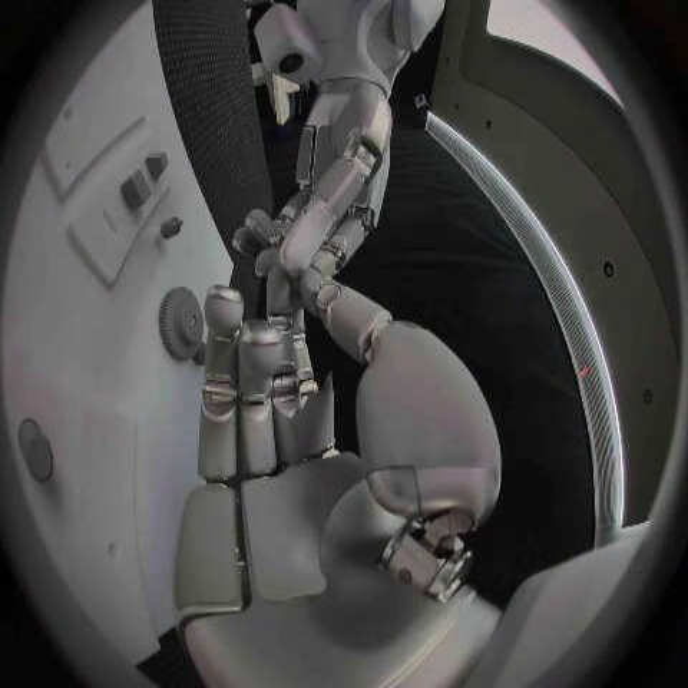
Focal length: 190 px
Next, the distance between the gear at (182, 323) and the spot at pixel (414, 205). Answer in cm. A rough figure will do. 136
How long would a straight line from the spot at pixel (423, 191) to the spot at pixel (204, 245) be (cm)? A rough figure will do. 149
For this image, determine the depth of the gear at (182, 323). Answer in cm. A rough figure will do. 15
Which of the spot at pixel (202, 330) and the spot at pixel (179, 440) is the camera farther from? spot at pixel (202, 330)
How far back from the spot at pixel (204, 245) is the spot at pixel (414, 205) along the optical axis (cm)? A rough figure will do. 89
